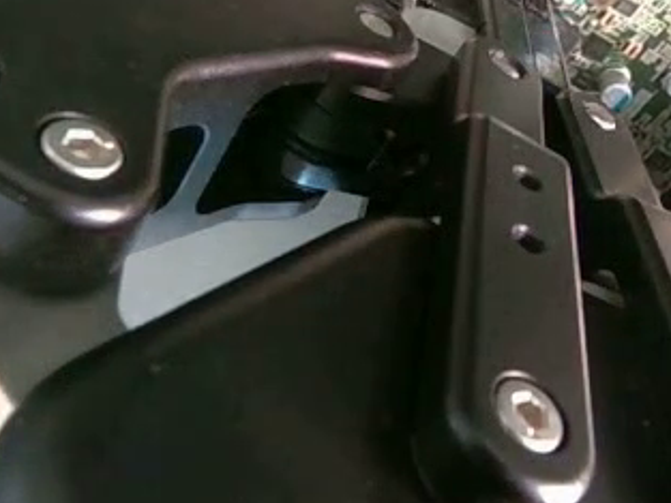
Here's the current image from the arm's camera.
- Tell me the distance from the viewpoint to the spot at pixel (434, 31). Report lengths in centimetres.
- About 13.8 centimetres.
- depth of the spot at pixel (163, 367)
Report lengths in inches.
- About 2.7 inches.
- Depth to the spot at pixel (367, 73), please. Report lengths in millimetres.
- About 111 millimetres.
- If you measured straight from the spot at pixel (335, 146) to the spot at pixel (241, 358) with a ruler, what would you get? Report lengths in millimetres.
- About 51 millimetres.
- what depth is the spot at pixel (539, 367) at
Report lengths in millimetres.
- About 74 millimetres.
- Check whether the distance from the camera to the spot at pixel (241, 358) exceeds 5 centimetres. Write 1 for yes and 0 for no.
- 1
